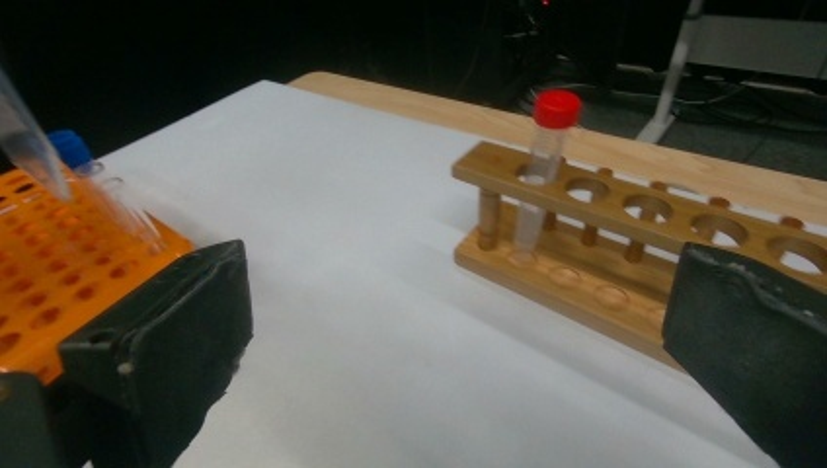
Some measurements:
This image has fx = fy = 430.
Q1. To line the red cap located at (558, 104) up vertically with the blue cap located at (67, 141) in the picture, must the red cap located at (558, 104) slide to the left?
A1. yes

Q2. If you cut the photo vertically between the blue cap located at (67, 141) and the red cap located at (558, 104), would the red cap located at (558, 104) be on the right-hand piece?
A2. yes

